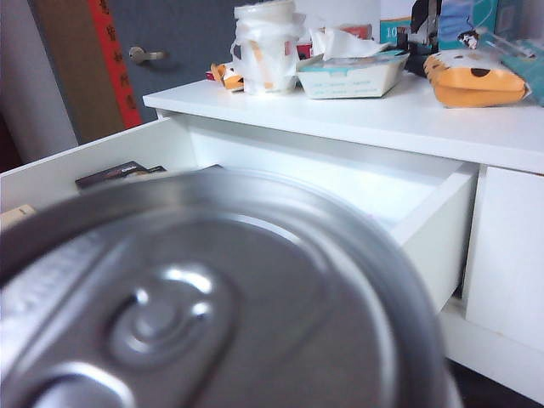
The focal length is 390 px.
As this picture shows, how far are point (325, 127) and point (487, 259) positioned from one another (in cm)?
22.2

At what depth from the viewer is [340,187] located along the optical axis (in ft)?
1.695

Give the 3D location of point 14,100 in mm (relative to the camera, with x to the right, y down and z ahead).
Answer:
(-1296, -503, 1910)

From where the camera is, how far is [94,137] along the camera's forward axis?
1.881 m

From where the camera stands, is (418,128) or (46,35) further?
(46,35)

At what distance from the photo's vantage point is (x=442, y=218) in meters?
0.352

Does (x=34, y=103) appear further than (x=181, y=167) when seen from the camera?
Yes

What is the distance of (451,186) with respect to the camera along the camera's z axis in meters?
0.369

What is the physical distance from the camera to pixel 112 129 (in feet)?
6.331

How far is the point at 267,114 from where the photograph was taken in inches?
20.36

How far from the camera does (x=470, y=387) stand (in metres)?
0.479

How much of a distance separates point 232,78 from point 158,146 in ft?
0.614

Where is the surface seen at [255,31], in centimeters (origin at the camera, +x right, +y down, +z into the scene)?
(-3.1, -24.5, 55.7)

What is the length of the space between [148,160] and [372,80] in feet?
1.345

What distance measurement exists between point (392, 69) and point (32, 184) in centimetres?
53.7

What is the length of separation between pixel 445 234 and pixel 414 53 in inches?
16.74

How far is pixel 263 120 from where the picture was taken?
1.722 feet

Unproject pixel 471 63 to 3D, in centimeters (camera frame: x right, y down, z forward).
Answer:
(21.5, -15.4, 43.0)

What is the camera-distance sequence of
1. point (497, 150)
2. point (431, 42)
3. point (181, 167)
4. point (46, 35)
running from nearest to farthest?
point (497, 150) → point (431, 42) → point (181, 167) → point (46, 35)

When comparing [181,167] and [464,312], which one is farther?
[181,167]

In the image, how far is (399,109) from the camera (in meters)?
0.463

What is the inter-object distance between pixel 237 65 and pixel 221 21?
2.111 feet

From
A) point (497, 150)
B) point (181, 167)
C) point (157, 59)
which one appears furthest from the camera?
point (157, 59)
